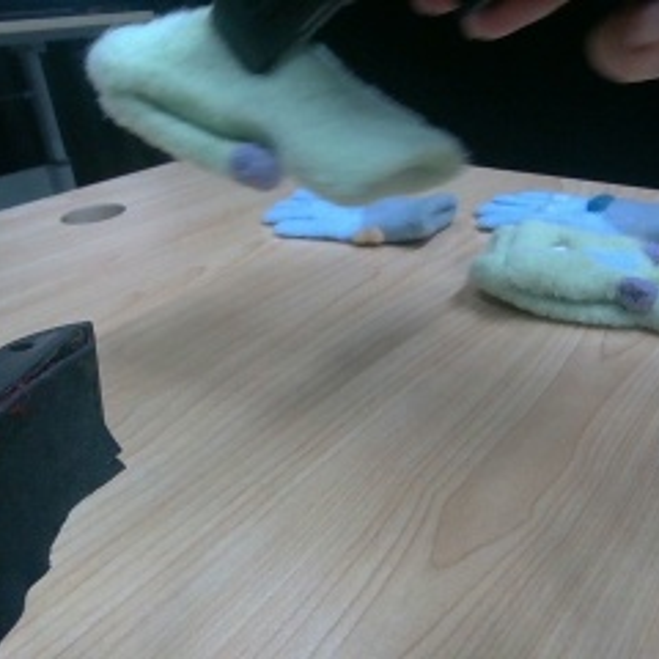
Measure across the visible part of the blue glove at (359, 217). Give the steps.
Physical size ≈ 12.6 cm
Opposite edges: (267, 215), (451, 219)
Size in the image = sqrt((451 - 267)^2 + (219 - 215)^2) = 184 px
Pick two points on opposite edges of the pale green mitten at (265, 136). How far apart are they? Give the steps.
Physical size ≈ 4.4 cm
Opposite edges: (250, 185), (292, 57)
Size in the image = sqrt((292 - 250)^2 + (185 - 57)^2) = 135 px
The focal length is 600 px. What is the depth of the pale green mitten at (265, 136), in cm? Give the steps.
Depth = focal length * physical size / size in the image = 600 * 4.4 / 135 = 19.6 cm
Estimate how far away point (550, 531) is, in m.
0.167
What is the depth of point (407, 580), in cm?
15.6
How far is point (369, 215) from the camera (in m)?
0.381
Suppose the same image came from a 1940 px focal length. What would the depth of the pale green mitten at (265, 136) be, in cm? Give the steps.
Depth = focal length * physical size / size in the image = 1940 * 4.4 / 135 = 63.2 cm
